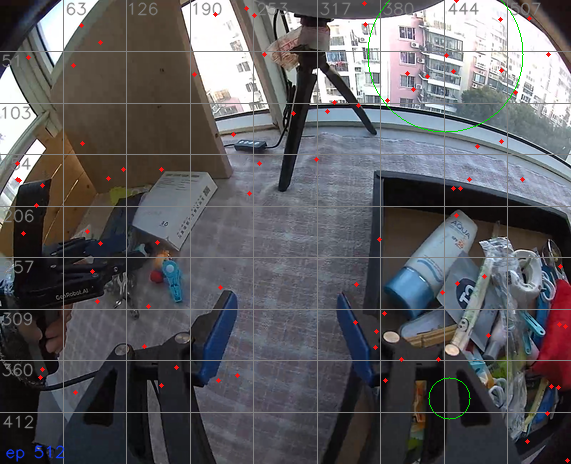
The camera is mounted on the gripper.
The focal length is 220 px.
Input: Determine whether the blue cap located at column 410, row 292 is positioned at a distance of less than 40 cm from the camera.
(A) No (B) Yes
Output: B
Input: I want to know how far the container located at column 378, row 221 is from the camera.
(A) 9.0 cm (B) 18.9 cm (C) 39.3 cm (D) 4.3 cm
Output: B
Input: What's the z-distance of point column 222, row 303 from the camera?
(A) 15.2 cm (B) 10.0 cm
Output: B
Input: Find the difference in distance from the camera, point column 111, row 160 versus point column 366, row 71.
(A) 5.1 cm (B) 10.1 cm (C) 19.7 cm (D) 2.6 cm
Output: B
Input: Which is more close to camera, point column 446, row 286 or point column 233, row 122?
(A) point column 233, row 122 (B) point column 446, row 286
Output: B
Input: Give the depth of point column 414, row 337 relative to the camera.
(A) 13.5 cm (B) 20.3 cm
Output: A
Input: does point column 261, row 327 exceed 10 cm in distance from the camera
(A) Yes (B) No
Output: A
